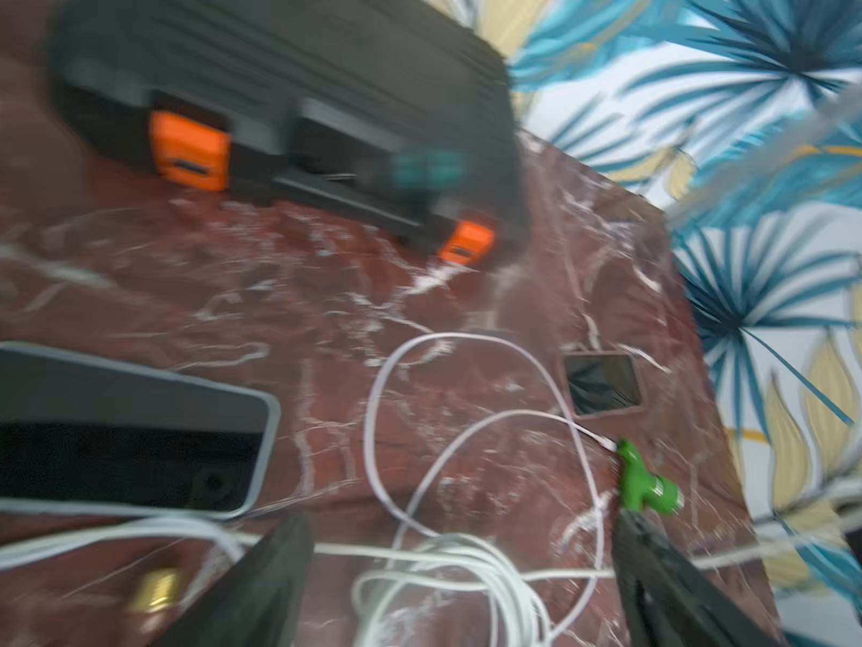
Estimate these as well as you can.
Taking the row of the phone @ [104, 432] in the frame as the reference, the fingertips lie below it.
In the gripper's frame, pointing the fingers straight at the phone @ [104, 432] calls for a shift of 8.2 inches left and 2.4 inches down.
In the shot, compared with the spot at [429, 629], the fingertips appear higher.
